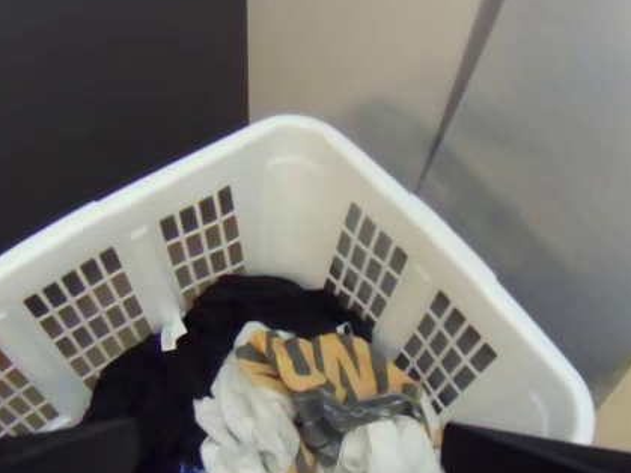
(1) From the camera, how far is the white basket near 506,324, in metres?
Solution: 0.395 m from the camera.
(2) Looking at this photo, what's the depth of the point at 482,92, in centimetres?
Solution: Approximately 65.7 cm.
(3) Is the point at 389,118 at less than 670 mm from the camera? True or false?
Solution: False.
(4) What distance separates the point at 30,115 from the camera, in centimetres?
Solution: 91.3 cm from the camera.
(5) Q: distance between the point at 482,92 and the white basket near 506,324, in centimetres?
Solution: Looks like 37.8 cm.
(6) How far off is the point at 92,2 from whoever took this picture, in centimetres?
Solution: Roughly 82.6 cm from the viewpoint.
